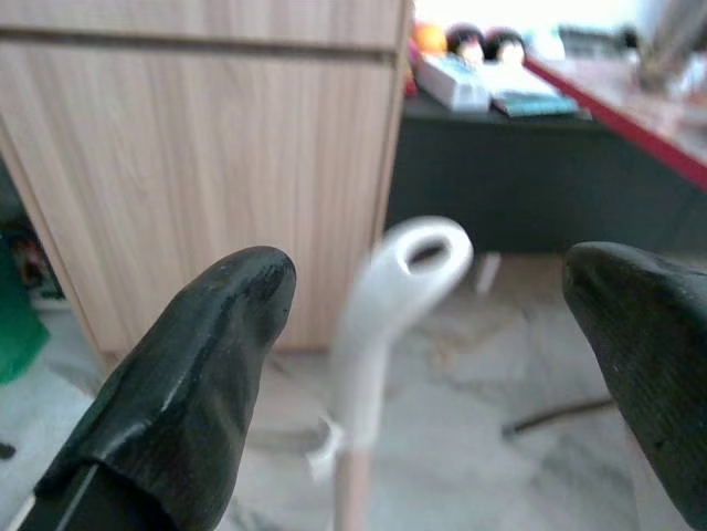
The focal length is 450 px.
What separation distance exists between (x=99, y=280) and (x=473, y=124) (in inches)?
29.49

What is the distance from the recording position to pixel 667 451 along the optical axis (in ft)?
0.226

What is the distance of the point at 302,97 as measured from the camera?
0.632 metres

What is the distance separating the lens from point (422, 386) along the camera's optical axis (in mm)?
1009

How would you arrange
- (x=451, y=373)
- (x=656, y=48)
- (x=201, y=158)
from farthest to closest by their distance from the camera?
(x=451, y=373)
(x=201, y=158)
(x=656, y=48)

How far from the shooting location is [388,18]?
22.79 inches

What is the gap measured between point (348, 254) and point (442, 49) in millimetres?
599

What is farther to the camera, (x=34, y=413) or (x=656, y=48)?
(x=34, y=413)

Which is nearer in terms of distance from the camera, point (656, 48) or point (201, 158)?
point (656, 48)

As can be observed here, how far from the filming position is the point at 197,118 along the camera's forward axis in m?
0.633

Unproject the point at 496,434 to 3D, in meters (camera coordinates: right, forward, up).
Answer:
(0.297, 0.930, -0.358)

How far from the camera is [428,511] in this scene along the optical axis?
2.641ft

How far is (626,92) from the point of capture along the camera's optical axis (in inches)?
24.66

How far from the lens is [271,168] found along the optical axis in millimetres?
695

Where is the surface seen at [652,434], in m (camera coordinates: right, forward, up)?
(0.048, 0.072, -0.028)

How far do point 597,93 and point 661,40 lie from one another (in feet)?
0.285

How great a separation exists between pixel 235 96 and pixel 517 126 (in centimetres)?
54.2

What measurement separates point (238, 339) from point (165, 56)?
0.622 metres

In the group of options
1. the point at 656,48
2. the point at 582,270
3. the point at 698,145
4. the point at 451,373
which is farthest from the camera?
the point at 451,373

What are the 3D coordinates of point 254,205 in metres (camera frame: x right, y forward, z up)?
(-0.163, 0.732, 0.094)

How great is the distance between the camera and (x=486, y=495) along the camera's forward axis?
2.733ft

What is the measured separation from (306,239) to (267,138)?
0.195 meters

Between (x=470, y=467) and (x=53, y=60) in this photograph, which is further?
(x=470, y=467)
